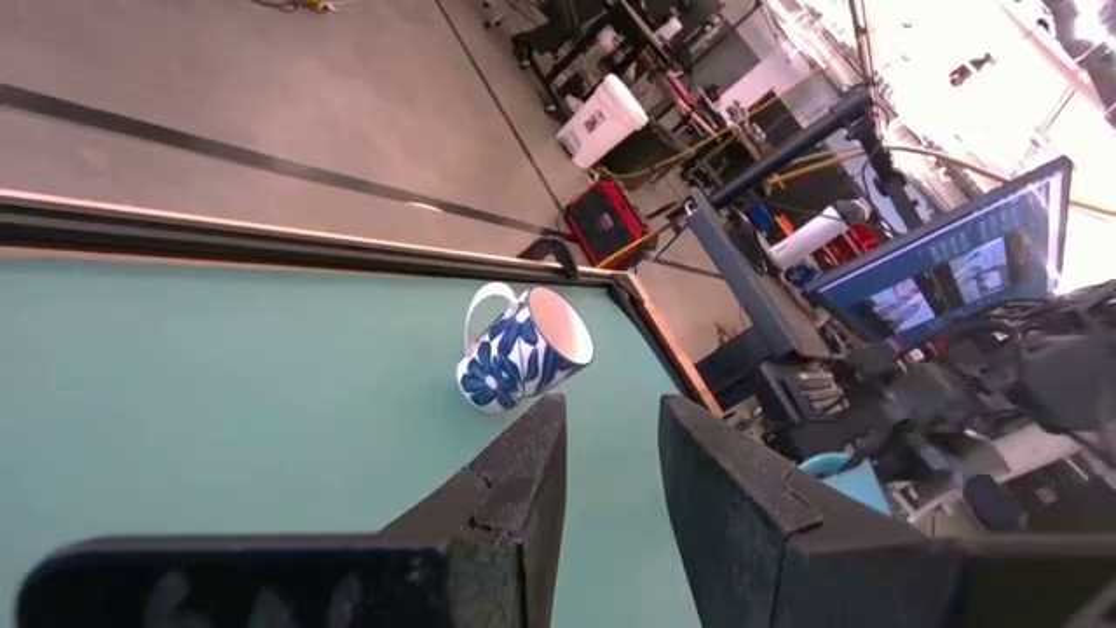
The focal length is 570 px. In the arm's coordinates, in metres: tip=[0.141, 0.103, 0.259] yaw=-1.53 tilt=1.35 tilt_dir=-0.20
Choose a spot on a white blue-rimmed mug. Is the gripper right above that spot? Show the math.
White blue-rimmed mug: pixel (532, 348)
Going straight down, the gripper lands: below the picture
Error right in the picture ≈ 0.141 m
Error up in the picture ≈ 0.274 m
Picture right, in the arm's axes = (cos(yaw), sin(yaw)) = (cos(-1.53), sin(-1.53)) = (0.041, -0.999)
Picture up, in the arm's axes = (-sin(yaw), cos(yaw)) = (0.999, 0.041)
Move = error right × picture right + error up × picture up = 0.141 × (0.041, -0.999) + 0.274 × (0.999, 0.041) = (0.280, -0.130) m
Target = tip + move = (0.141, 0.103) + (0.280, -0.130) = (0.421, -0.027) m
Distance to move = √(0.280² + (-0.130)²) = 0.309 m
Lined up (within 0.02 m)? 0.309 ≥ 0.02, so no
